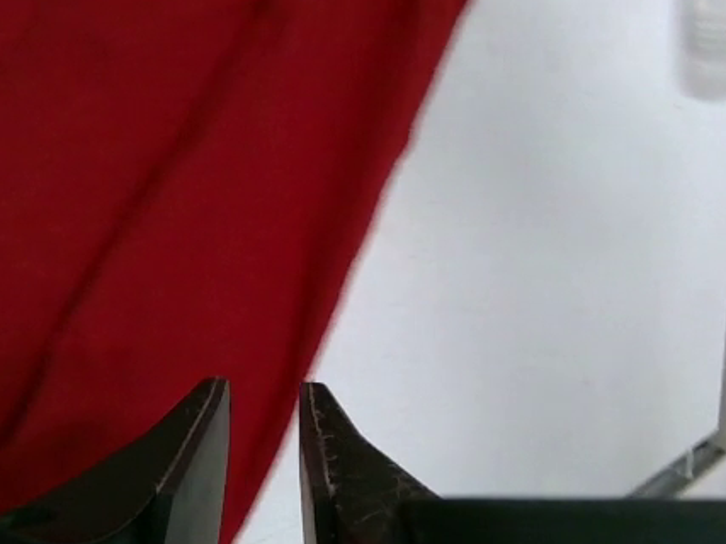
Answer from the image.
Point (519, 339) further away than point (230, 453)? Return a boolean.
true

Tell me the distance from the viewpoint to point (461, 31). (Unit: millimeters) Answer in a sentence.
The estimated depth of point (461, 31) from the camera is 316 mm.

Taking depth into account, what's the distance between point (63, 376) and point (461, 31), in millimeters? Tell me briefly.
Straight-line distance, point (63, 376) to point (461, 31): 233 mm.

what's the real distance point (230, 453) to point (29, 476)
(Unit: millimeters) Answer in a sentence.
The distance separating point (230, 453) and point (29, 476) is roughly 70 mm.

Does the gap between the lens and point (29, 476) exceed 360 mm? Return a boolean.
false

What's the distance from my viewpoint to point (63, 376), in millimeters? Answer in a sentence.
Point (63, 376) has a depth from the camera of 178 mm.

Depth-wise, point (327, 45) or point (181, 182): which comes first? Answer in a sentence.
Of point (181, 182) and point (327, 45), the one nearer the lens is point (181, 182).

